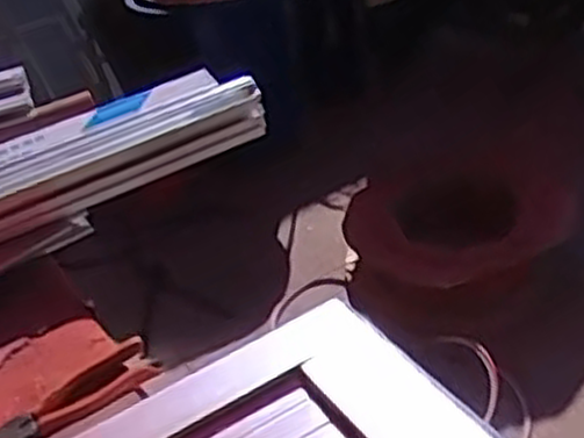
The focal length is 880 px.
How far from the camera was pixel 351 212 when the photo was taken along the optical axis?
77.74 inches

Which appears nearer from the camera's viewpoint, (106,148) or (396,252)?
(106,148)

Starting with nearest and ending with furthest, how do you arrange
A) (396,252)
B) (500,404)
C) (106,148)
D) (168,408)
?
(168,408) → (106,148) → (500,404) → (396,252)

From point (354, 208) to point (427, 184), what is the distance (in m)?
0.22

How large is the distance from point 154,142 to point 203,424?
1.157 feet

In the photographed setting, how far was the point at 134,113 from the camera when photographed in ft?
3.06

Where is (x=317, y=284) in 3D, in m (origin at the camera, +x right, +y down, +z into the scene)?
(0.057, 0.146, 1.964)

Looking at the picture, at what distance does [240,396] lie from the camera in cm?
65.4

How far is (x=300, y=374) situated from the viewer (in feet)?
2.19

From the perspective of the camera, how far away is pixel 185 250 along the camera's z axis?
219.6cm

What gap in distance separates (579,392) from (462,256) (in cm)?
33.9

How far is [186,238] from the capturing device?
220.8cm

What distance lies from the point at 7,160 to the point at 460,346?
0.98 metres

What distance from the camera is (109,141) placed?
35.47 inches

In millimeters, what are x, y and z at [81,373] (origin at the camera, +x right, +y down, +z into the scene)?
(-174, 128, 732)

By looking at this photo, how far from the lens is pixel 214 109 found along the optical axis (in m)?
0.92

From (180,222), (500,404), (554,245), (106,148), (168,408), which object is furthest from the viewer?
(180,222)

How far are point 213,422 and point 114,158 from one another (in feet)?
1.10

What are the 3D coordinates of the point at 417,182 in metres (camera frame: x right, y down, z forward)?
(0.301, -0.086, 2.096)

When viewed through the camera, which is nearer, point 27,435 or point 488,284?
point 27,435

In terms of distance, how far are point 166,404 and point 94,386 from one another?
0.09m

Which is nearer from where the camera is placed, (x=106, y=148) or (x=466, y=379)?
(x=106, y=148)

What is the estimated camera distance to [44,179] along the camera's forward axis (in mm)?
862
